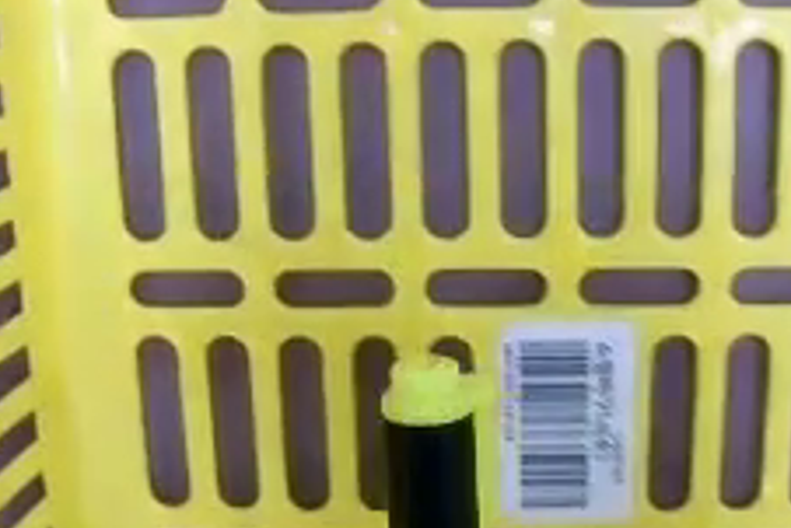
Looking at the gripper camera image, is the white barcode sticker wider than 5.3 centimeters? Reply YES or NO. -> NO.
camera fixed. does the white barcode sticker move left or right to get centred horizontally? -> Left.
